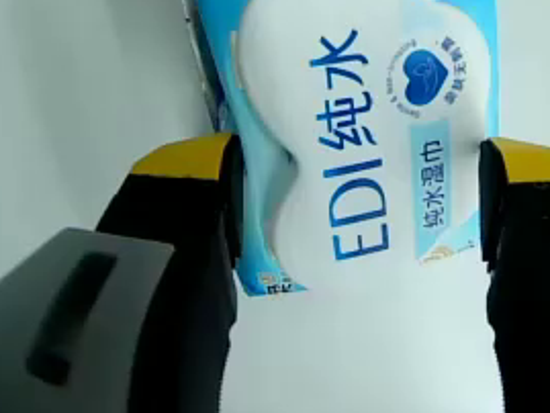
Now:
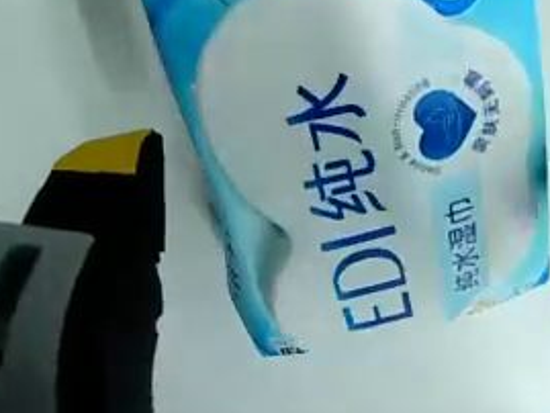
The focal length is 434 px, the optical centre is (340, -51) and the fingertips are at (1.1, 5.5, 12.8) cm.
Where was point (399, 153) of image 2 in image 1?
[390, 97]
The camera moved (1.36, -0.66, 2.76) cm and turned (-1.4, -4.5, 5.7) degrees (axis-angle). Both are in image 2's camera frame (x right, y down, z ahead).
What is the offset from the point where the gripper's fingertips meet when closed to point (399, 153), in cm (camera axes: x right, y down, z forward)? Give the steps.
In image 1: (390, 97)
Lens distortion: too large to triangulate
Estimated depth ≈ 8.2 cm
Right of the camera ≈ 1.2 cm
Down from the camera ≈ 4.2 cm
Offset = (right, down, depth) - fingertips = (1.2, 4.2, 8.2) - (1.1, 5.5, 12.8) = (0.1, -1.3, -4.6) cm
Is that point where the fingertips would close? maybe
